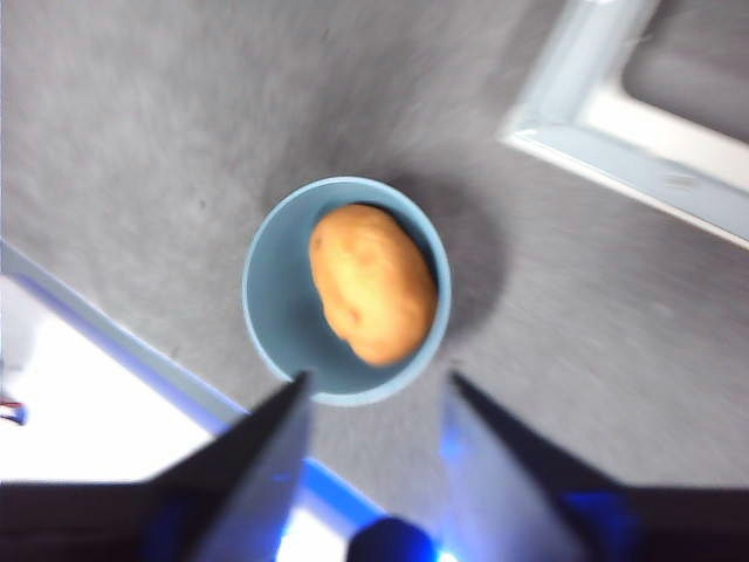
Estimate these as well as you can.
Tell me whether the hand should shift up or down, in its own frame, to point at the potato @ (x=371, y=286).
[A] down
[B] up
A
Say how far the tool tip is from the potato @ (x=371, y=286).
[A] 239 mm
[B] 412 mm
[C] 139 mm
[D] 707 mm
C
